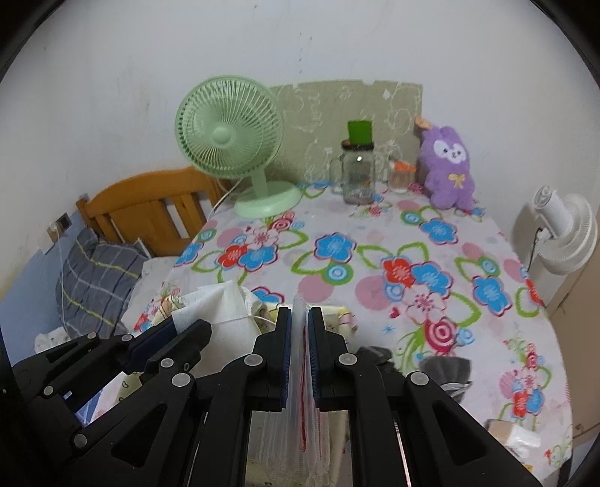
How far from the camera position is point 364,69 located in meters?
0.402

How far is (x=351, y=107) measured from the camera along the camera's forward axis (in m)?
0.479

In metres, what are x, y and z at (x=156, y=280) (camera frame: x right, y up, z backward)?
(-0.381, -0.065, -0.535)

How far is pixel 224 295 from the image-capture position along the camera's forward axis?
0.530ft

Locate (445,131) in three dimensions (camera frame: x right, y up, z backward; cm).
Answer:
(37.3, 31.8, -43.3)

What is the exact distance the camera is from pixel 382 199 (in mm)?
513

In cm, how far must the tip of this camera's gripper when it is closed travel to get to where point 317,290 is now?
21.0

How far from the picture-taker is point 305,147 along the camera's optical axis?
57.2 cm

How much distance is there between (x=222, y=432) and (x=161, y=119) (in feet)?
2.621

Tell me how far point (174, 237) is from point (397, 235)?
2.656 feet

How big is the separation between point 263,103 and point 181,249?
728 millimetres

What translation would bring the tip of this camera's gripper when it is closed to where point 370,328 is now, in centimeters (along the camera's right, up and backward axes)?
(9.1, -5.5, -14.5)

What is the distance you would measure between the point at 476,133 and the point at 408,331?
584 millimetres

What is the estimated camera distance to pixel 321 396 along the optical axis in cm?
6.5

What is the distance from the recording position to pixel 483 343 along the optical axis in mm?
215

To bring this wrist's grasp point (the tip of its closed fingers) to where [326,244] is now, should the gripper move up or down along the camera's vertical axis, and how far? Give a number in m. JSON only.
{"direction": "up", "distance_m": 0.059}

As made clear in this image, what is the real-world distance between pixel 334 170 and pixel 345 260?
1.103 feet

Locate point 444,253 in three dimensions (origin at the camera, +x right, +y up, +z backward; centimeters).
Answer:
(25.9, 0.6, -35.0)

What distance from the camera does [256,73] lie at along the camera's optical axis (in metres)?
0.443

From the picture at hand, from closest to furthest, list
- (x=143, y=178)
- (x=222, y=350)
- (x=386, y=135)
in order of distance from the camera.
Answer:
1. (x=222, y=350)
2. (x=386, y=135)
3. (x=143, y=178)

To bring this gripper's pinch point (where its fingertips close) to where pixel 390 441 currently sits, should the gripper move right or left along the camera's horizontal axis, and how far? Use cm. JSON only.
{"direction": "right", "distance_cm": 2.2}

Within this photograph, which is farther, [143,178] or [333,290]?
[143,178]

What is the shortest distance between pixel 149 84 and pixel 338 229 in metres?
0.726

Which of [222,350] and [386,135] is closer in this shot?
[222,350]

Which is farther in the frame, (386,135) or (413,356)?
(386,135)

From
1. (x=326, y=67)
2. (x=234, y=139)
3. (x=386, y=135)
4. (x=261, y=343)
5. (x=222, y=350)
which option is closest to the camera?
(x=261, y=343)

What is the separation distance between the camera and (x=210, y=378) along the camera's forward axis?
71mm
